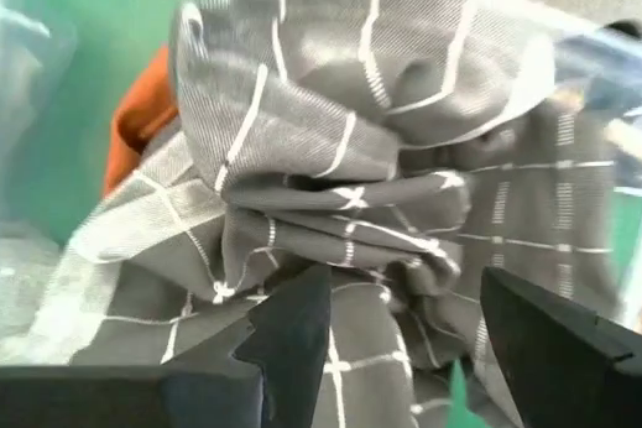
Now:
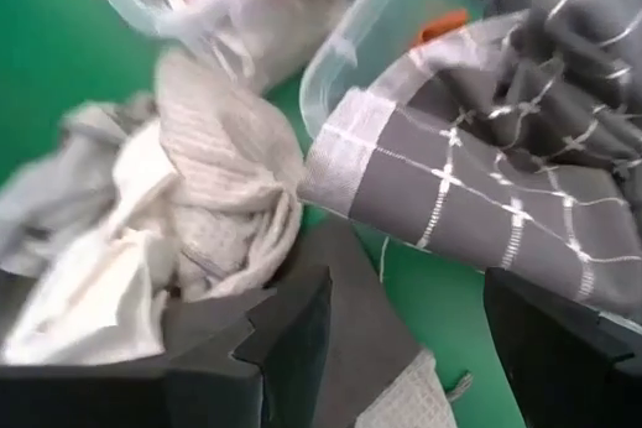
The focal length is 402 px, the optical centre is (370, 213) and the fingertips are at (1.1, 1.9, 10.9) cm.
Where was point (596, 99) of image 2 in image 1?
[346, 217]
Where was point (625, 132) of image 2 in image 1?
[391, 240]
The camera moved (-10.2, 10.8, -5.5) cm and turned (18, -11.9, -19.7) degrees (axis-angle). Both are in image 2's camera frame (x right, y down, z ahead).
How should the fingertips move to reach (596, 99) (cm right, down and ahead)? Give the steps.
In image 1: (346, 217)
Lens distortion: small
Corrected for the turn = (346, 217) rotated by (-18, 11.9, 19.7) degrees = (407, 352)
Disparity in y = 352 - 99 = 253 px
Pixels from centre = 352 - 213 = 139 px
Depth = (focal length * move down - pixels from centre * move ahead) / disparity = (402 * 10.8 - 139 * (-5.5)) / 253 = (4341.6 - (-764.5)) / 253 = 5106.1 / 253 = 20.2 cm
Right of the camera ≈ 11.5 cm
Down from the camera ≈ -5.8 cm
Offset = (right, down, depth) - fingertips = (11.5, -5.8, 20.2) - (1.1, 1.9, 10.9) = (10.4, -7.7, 9.3) cm
Between the fingers? no
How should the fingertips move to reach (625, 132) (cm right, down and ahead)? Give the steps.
In image 1: (391, 240)
Lens distortion: small
Corrected for the turn = (391, 240) rotated by (-18, 11.9, 19.7) degrees = (446, 397)
Disparity in y = 397 - 132 = 265 px
Pixels from centre = 397 - 213 = 184 px
Depth = (focal length * move down - pixels from centre * move ahead) / disparity = (402 * 10.8 - 184 * (-5.5)) / 265 = (4341.6 - (-1012)) / 265 = 5353.6 / 265 = 20.2 cm
Right of the camera = (x - centre x) * depth / focal length = (625 - 370) * 20.2 / 402 = 12.8 cm
Down from the camera = (y - centre y) * depth / focal length = (132 - 213) * 20.2 / 402 = -4.1 cm
Offset = (right, down, depth) - fingertips = (12.8, -4.1, 20.2) - (1.1, 1.9, 10.9) = (11.7, -6.0, 9.3) cm
Between the fingers? no
